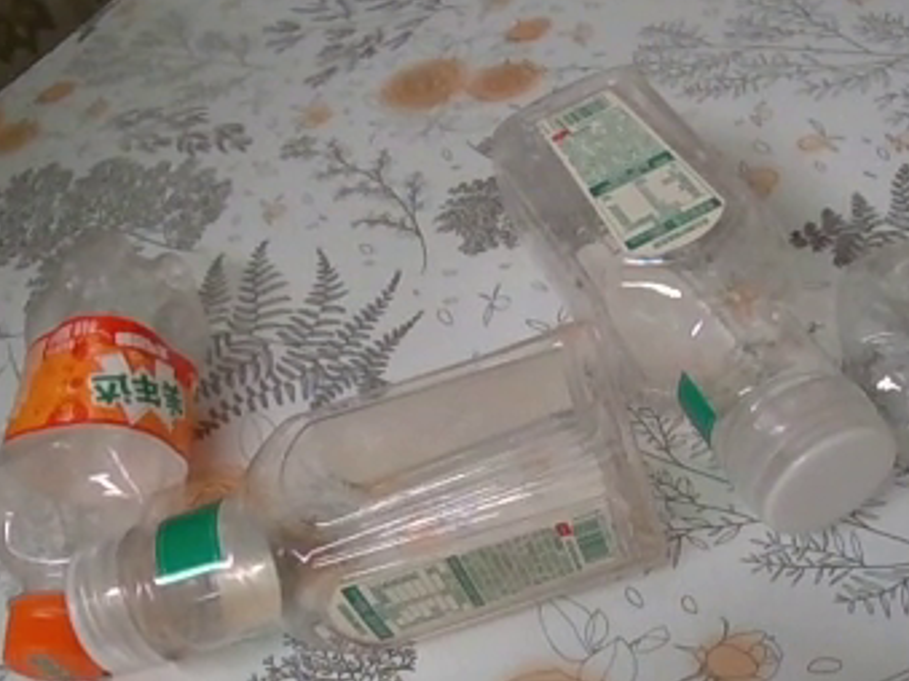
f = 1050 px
Question: Which side border of the image, right or left, has more space between it and the white cap at pixel column 805, row 451?
Answer: left

Question: Which direction, left or right, would the white cap at pixel column 805, row 451 need to go to end up on the other side of the orange-label bottle at pixel column 103, row 371 as seen by the camera?
Answer: left

